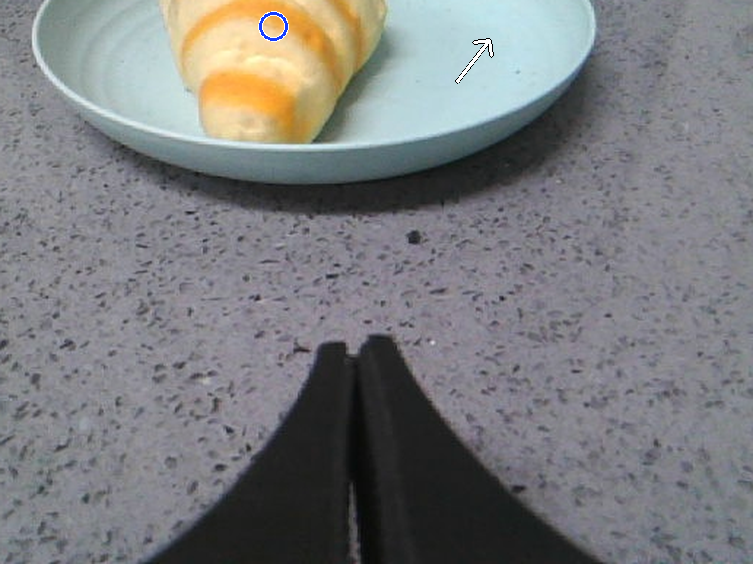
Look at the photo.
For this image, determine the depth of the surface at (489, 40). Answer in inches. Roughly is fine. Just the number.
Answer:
11
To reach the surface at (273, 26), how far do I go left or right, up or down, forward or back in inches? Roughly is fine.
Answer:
left: 1, up: 2 and forward: 5
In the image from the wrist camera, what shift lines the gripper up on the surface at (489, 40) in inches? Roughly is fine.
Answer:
right: 2 and up: 1
